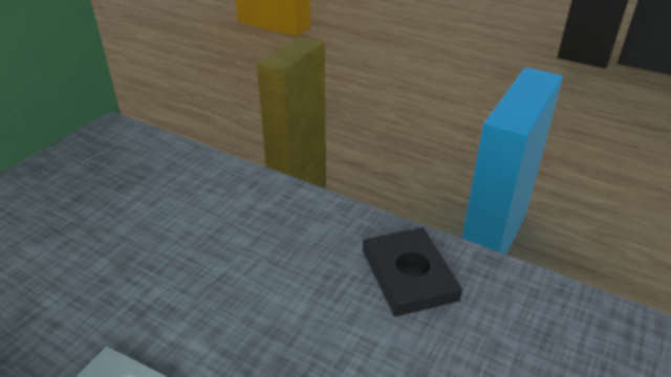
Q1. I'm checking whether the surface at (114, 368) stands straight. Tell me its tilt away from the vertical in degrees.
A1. 90°

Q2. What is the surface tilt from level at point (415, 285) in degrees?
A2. 0°

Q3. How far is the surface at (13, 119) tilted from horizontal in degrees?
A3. 90°

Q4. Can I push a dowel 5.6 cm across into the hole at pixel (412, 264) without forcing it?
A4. nope

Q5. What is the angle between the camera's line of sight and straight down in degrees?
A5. 52°

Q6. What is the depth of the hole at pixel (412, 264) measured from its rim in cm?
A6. 1.1 cm

